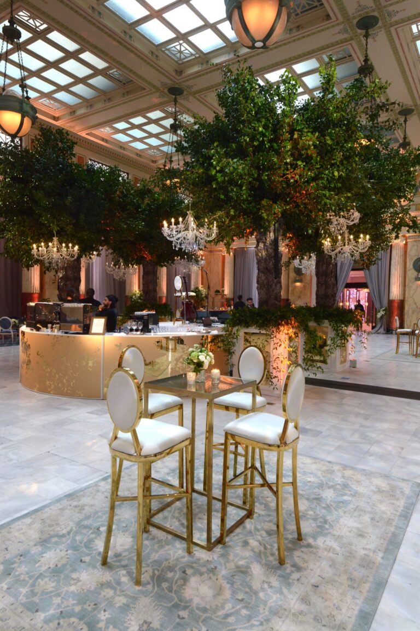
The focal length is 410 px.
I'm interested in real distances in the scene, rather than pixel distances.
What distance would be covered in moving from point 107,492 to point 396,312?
1531 centimetres

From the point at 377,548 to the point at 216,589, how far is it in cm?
104

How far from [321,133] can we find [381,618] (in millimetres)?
5211

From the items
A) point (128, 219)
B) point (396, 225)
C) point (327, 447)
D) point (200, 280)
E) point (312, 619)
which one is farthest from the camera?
point (200, 280)

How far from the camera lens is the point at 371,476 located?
3.44m

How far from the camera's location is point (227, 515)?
2.79 m

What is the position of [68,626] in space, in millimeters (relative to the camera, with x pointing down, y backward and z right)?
(1369, -1812, -624)

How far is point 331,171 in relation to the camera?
5125 millimetres

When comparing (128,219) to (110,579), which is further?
(128,219)

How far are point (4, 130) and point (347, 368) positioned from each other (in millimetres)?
7459

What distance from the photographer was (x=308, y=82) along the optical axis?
941 centimetres

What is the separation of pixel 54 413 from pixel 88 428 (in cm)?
80

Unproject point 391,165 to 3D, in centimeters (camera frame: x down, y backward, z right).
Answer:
(-251, -689, 304)

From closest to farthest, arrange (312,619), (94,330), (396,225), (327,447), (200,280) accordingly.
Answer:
(312,619) < (327,447) < (94,330) < (396,225) < (200,280)

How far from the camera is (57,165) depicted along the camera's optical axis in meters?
7.72

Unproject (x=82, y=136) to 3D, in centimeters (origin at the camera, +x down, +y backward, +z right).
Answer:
(-543, -1246, -387)

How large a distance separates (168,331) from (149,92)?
6.44 m

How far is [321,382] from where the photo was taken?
737 cm

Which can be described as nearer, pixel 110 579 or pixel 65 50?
pixel 110 579

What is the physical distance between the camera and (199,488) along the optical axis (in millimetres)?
3156

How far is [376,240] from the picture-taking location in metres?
7.98

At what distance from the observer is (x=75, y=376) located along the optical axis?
5.82 meters

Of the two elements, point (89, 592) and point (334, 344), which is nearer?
point (89, 592)
